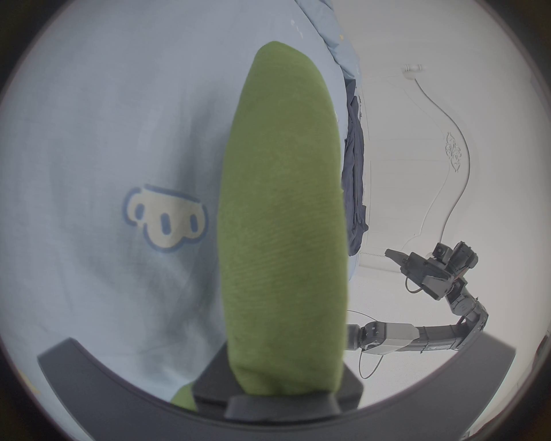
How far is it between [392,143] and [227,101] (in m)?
0.97

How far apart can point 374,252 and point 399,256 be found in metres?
0.57

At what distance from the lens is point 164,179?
7.5cm

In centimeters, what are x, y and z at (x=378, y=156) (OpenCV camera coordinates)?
(59.9, -37.3, 71.3)

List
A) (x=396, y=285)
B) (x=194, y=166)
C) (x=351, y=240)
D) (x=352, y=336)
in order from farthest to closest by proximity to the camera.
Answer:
(x=396, y=285), (x=351, y=240), (x=352, y=336), (x=194, y=166)

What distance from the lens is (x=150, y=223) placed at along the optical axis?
0.233 feet

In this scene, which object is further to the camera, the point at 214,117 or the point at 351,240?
the point at 351,240

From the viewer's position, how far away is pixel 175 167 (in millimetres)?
79

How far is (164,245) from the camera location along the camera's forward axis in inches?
3.10

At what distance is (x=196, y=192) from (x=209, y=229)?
28 millimetres

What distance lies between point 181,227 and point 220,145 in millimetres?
65

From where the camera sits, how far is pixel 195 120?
0.08 meters

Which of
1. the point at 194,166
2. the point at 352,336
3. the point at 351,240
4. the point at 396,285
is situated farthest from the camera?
the point at 396,285

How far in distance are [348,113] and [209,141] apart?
0.60 metres

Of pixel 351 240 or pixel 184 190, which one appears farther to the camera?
pixel 351 240

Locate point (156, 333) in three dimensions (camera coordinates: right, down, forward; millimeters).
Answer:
(-82, 78, 69)

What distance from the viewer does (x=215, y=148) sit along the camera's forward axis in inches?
3.91

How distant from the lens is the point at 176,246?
0.09m

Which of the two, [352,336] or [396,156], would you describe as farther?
[396,156]

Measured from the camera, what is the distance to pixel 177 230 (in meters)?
0.09

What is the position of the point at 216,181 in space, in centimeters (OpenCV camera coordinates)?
(-4.3, -2.9, 10.4)

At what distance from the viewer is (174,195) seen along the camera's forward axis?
0.266 feet

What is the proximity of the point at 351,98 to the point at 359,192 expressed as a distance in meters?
0.40
